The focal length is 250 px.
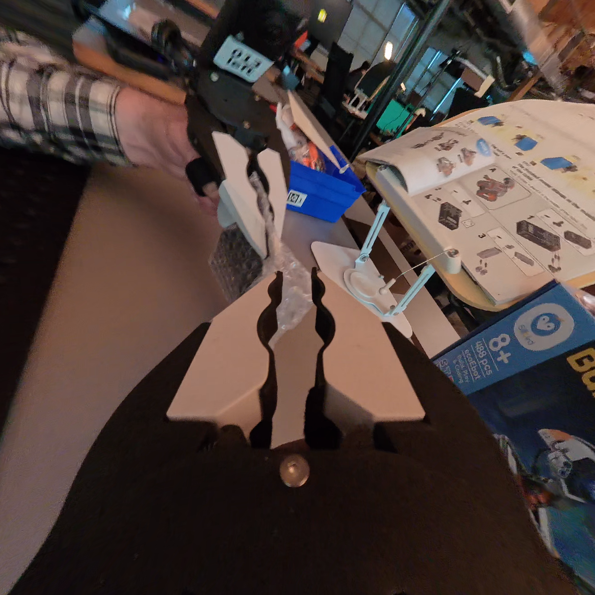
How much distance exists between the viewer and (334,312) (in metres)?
0.100

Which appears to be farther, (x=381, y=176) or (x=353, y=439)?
(x=381, y=176)

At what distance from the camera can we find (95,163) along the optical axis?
1.148 feet

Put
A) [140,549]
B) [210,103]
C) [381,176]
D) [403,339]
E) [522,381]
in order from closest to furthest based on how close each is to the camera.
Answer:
[140,549] → [403,339] → [210,103] → [522,381] → [381,176]

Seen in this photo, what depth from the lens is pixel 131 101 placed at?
0.248m

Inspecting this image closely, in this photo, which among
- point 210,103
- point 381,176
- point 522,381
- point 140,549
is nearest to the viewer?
point 140,549

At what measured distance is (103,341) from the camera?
8.97 inches

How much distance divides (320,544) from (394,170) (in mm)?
447

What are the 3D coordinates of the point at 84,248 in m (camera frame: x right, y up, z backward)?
(-0.234, 0.054, -0.274)

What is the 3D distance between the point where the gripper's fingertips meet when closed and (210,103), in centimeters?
15.8

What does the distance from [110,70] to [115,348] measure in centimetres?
64.2

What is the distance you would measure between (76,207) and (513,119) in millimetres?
624

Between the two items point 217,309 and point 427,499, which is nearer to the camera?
point 427,499

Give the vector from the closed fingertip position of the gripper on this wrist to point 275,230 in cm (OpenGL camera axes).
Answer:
(-1.8, 3.9, -4.8)

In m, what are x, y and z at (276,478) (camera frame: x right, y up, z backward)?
(-0.004, -0.035, -0.048)

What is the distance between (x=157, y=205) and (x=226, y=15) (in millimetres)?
256

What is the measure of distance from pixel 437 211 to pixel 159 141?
33.8 centimetres

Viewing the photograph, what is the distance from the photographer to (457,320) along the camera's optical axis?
2.239 metres

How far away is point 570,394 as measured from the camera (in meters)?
0.191

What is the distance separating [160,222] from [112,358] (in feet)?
0.670

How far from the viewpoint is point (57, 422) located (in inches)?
7.19

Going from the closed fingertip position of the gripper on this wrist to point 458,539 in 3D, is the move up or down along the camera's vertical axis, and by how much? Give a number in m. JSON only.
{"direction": "down", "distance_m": 0.055}

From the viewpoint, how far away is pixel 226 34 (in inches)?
7.07

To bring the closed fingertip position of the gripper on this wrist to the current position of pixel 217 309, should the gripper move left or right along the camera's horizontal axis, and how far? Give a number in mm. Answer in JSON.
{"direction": "left", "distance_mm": 99}

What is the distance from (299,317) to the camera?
19.1 cm

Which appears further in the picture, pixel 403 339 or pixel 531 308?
pixel 531 308

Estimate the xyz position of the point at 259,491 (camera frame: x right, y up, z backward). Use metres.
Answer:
(-0.007, -0.036, -0.046)
